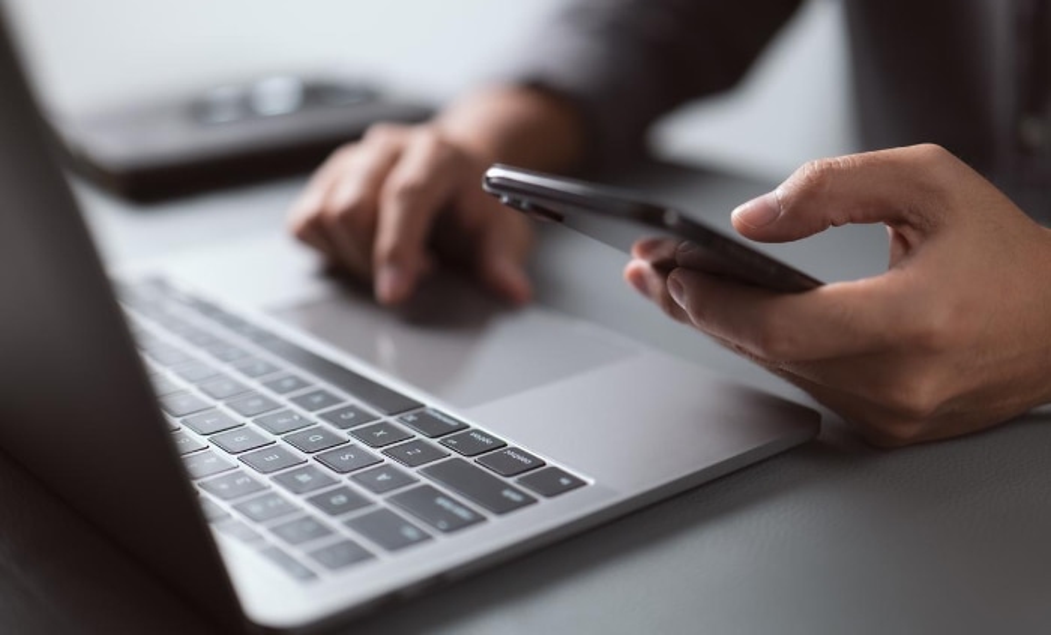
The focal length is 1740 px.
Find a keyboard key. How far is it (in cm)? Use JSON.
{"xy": [478, 485], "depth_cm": 60.7}
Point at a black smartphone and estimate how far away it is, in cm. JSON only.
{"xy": [638, 227], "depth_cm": 56.3}
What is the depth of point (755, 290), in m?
0.614
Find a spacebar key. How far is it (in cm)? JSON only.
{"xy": [343, 377], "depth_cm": 71.1}
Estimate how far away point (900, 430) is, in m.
0.636
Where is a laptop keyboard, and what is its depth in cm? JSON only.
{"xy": [316, 442], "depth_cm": 64.3}
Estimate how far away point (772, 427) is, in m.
0.652
